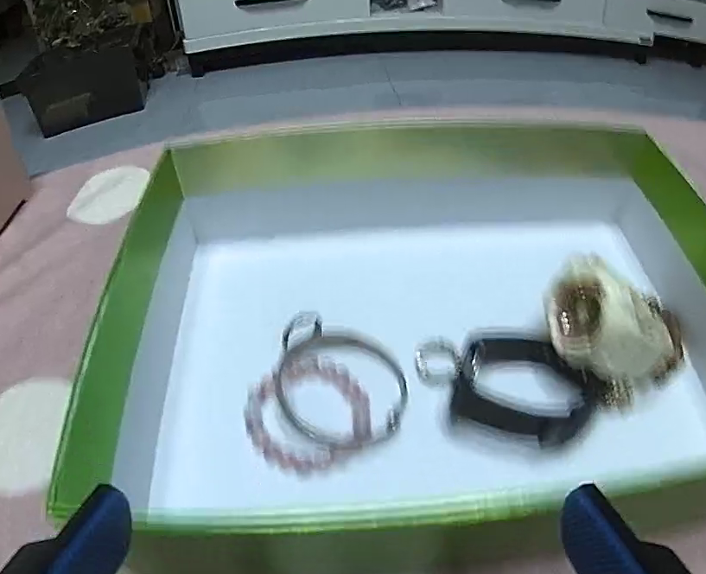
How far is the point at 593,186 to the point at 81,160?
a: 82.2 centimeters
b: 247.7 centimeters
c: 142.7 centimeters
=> c
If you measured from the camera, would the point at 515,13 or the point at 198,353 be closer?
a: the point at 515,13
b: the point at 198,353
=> b
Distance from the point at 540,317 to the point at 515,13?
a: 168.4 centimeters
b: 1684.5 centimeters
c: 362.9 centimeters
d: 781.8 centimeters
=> a
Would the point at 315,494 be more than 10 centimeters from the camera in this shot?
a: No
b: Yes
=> b
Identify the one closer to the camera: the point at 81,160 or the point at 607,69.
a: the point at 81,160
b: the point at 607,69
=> a
